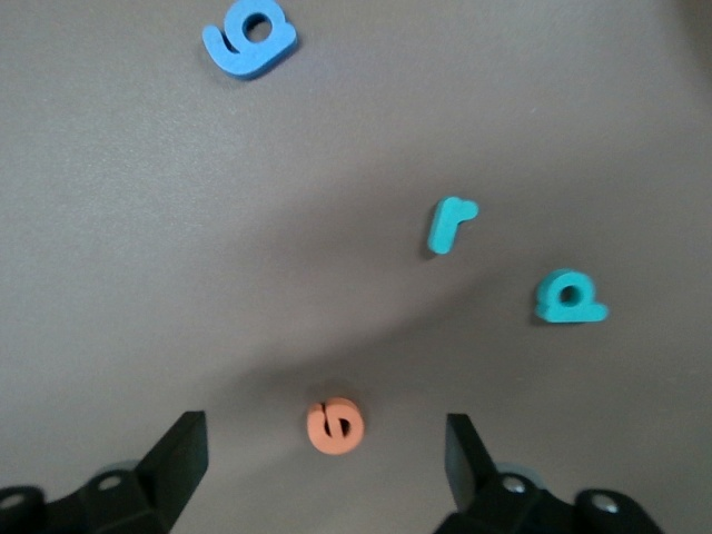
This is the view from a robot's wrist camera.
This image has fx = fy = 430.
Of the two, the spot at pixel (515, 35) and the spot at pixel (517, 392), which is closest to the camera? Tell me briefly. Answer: The spot at pixel (515, 35).
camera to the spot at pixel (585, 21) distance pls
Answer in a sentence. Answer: Its depth is about 18.9 centimetres.
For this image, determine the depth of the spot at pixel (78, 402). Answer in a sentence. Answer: The depth is 19.0 centimetres.
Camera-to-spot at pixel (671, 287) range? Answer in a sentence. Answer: That's 21.6 centimetres.
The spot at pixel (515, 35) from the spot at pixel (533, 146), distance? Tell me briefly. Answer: Around 4.9 centimetres.
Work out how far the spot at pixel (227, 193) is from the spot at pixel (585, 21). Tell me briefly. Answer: About 17.5 centimetres, straight-line.
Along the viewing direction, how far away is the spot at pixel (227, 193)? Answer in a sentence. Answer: It's about 18.4 centimetres away.
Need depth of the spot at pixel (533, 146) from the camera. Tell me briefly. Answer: Somewhere near 19.6 centimetres.
